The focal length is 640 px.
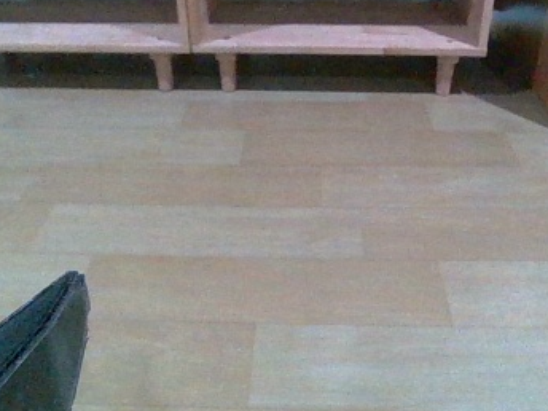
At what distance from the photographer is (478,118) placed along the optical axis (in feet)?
3.984

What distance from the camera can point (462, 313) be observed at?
32.34 inches

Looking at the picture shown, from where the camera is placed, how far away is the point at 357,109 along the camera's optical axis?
1.254 m

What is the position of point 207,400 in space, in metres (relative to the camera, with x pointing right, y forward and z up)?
(-0.073, 0.729, -0.217)

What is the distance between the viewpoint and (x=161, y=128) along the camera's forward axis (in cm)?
120.3

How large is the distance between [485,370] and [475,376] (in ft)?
0.051

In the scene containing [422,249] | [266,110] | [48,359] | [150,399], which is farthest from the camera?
[266,110]

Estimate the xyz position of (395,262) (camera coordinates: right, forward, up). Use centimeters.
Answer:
(17.3, 90.2, -7.9)

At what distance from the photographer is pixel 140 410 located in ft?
2.359

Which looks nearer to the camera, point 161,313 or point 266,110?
point 161,313

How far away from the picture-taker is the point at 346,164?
109.5 cm

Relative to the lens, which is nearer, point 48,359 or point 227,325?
point 48,359

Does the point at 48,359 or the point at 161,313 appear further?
the point at 161,313

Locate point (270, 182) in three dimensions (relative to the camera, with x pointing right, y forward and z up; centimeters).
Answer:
(-0.6, 105.6, 4.0)

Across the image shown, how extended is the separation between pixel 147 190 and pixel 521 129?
2.285ft

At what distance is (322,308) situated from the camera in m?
0.837

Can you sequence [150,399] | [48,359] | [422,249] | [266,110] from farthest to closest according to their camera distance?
[266,110], [422,249], [150,399], [48,359]

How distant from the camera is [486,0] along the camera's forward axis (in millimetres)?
1218

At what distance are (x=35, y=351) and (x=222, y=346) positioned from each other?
724 millimetres

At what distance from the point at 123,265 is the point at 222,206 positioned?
0.184m

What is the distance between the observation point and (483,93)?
1.301 metres

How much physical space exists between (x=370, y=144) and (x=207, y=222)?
351 mm

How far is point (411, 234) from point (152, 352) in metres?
0.408
